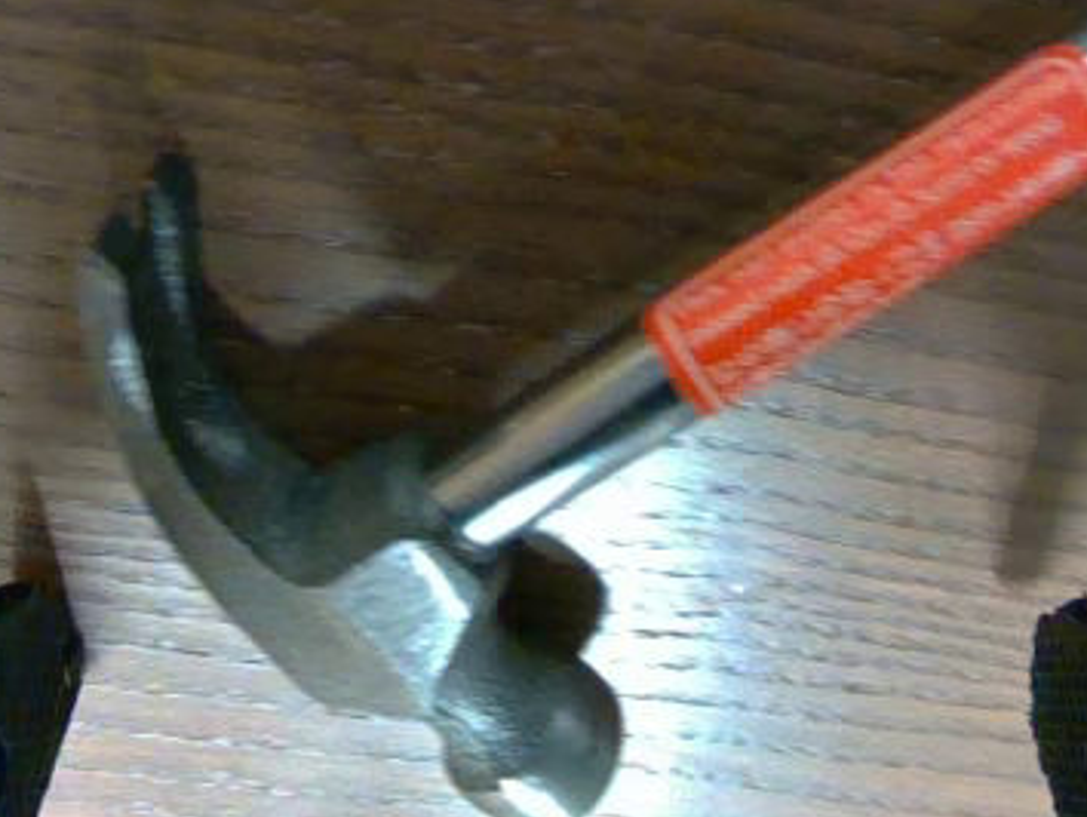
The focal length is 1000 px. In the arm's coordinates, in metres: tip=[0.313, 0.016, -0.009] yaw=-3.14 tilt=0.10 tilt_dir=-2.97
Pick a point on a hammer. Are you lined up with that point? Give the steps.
Hammer: pixel (373, 563)
Where the gripper would land: (543, 646)
Gap right in the image: about -0.014 m
Gap up in the image: about 0.018 m
Image right, in the arm's axes = (cos(yaw), sin(yaw)) = (cos(-3.14), sin(-3.14)) = (-1.000, -0.002)
Image up, in the arm's axes = (-sin(yaw), cos(yaw)) = (0.002, -1.000)
Move = gap right * image right + gap up * image up = -0.014 * (-1.000, -0.002) + 0.018 * (0.002, -1.000) = (0.014, -0.018) m
New position = tip + move = (0.313, 0.016) + (0.014, -0.018) = (0.327, -0.002) m
Length of the move = sqrt(0.014^2 + (-0.018)^2) = 0.023 m
Lined up (within 0.02 m)? 0.023 >= 0.02, so no
